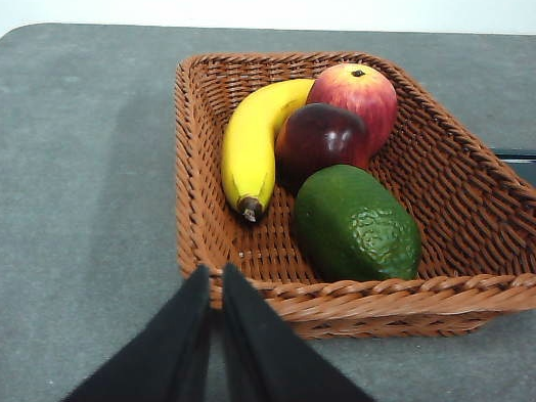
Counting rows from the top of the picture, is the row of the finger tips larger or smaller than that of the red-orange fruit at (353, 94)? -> larger
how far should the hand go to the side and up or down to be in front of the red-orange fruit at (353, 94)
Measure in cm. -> right by 9.7; up by 0.2
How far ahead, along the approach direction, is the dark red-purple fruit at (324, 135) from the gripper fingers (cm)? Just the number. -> 18.0
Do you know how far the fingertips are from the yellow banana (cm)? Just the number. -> 19.9
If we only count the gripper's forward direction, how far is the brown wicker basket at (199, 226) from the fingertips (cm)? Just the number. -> 9.3
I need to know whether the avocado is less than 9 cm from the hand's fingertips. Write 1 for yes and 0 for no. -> 0
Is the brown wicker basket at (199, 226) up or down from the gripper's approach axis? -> down
